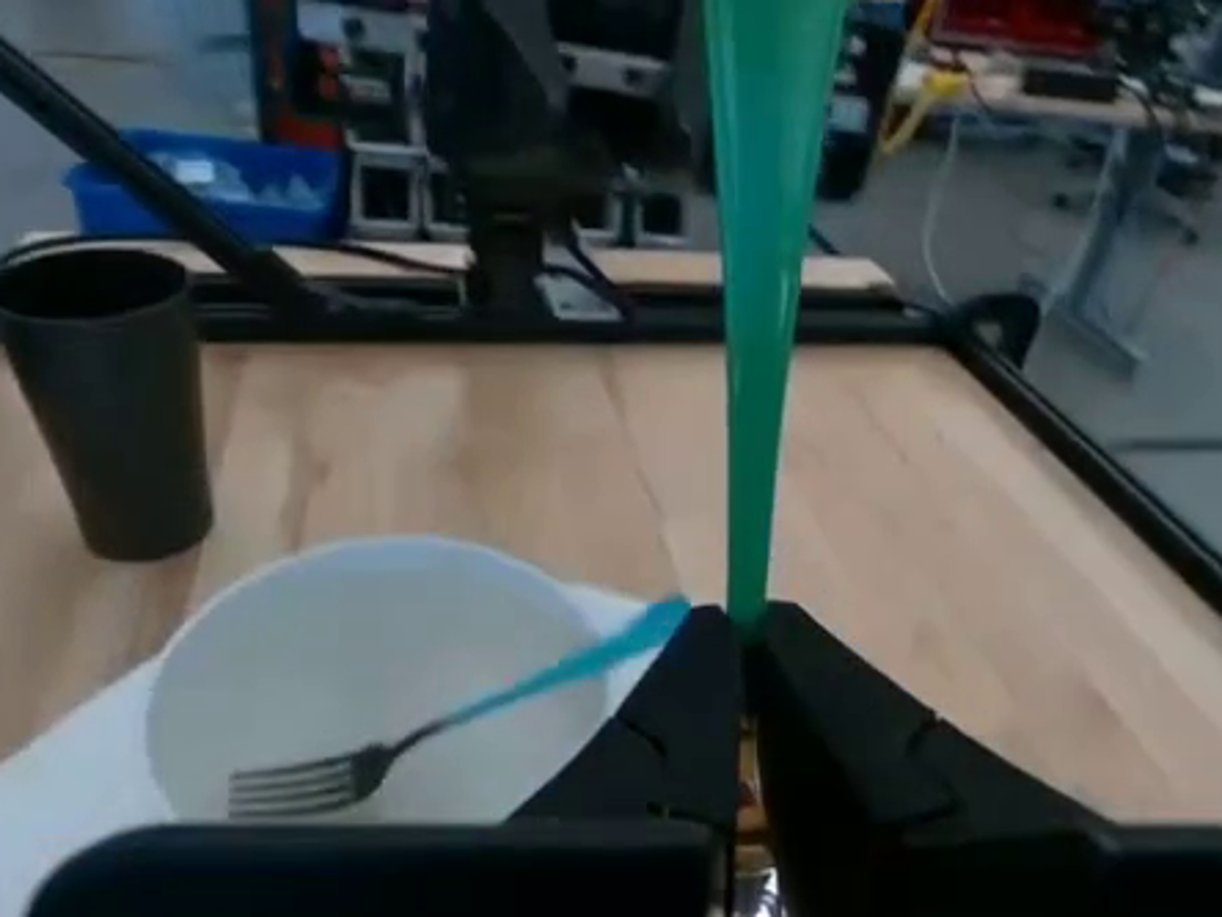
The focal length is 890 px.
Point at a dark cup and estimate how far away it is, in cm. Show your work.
Location: (136, 436)
Edge pixels: (80, 251), (130, 561)
Size in pixels = sqrt((130 - 80)^2 + (561 - 251)^2) = 314 px
True size ≈ 14.2 cm
Depth = focal length * true size / size in pixels = 890 * 14.2 / 314 = 40.2 cm
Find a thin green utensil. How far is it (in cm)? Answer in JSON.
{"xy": [785, 37], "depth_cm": 8.6}
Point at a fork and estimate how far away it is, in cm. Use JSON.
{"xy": [331, 783], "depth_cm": 31.6}
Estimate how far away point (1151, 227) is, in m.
3.797
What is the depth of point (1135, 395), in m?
2.663
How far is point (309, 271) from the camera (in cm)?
68.5
